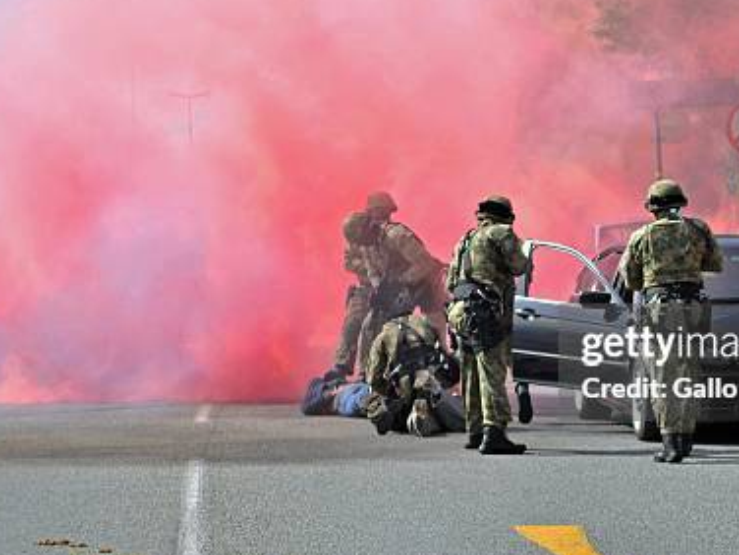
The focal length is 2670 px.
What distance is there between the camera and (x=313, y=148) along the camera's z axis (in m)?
30.7

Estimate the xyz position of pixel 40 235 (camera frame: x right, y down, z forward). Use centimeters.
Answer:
(-344, -44, 2803)

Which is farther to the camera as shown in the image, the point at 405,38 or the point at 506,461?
the point at 405,38

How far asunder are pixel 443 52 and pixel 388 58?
109cm

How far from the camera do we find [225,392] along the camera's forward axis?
25.4m

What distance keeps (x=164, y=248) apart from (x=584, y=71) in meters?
12.1

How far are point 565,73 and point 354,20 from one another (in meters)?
5.81

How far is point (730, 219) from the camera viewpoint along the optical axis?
1795 inches

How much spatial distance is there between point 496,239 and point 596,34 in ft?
81.8

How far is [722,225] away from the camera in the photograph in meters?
43.2

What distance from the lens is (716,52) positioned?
39901 millimetres

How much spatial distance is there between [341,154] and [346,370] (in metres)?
9.64

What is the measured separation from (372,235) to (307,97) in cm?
1027

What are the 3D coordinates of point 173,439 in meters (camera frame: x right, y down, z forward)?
(-1.31, 1.09, 18.05)

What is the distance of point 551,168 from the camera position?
36421 mm

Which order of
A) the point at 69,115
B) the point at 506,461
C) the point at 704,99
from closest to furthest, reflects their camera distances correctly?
the point at 506,461 → the point at 69,115 → the point at 704,99

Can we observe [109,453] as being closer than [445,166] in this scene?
Yes

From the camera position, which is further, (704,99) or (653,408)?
(704,99)

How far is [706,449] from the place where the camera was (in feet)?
55.0

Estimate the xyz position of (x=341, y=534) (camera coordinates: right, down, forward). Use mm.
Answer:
(-126, 1137, 11891)

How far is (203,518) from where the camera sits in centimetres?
1255

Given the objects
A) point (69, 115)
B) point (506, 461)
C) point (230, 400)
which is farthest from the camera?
point (69, 115)

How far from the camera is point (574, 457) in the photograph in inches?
636
